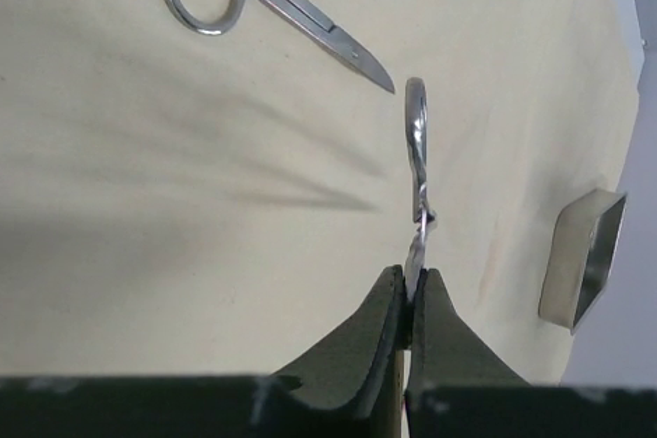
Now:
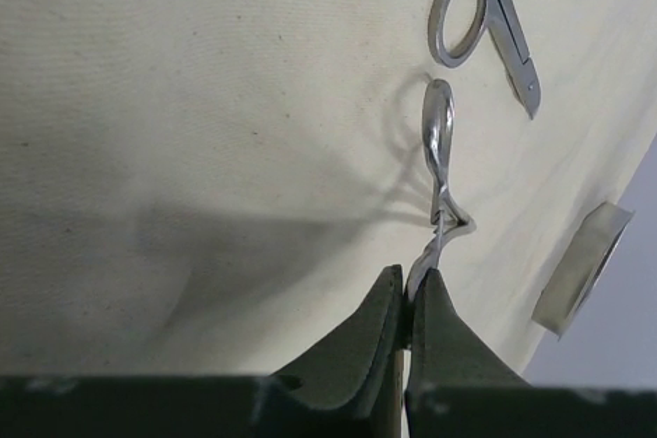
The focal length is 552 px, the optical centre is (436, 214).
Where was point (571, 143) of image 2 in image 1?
[478, 118]
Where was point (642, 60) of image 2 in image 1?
[551, 33]
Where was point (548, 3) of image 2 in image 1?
out of view
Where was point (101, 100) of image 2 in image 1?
out of view
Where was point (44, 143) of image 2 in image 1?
out of view
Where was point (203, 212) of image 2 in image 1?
out of view
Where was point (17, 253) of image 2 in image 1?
out of view
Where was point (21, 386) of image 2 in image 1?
on the gripper
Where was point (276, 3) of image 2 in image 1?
out of view
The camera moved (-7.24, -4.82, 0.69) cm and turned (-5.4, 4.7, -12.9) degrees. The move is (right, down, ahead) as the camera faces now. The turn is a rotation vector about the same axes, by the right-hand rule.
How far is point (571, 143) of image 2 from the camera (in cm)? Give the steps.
Same point in image 1: (478, 118)
Lens distortion: small
Without the rotation = (478, 118) rotated by (5.4, -4.7, 12.9) degrees = (460, 71)
Shift in x = 460 - 571 = -111 px
Pixels from centre = 460 - 436 = 24 px
Depth = (focal length * move right - pixels from centre * move ahead) / shift = (552 * (-7.24) - 24 * 0.69) / (-111) = (-3996.48 - 16.56) / (-111) = -4013.04 / (-111) = 36.2 cm
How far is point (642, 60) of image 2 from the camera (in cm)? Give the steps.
Same point in image 1: (551, 33)
Lens distortion: small
Without the rotation = (551, 33) rotated by (5.4, -4.7, 12.9) degrees = (552, 4)
Shift in x = 552 - 642 = -90 px
Pixels from centre = 552 - 436 = 116 px
Depth = (focal length * move right - pixels from centre * move ahead) / shift = (552 * (-7.24) - 116 * 0.69) / (-90) = (-3996.48 - 80.04) / (-90) = -4076.52 / (-90) = 45.3 cm
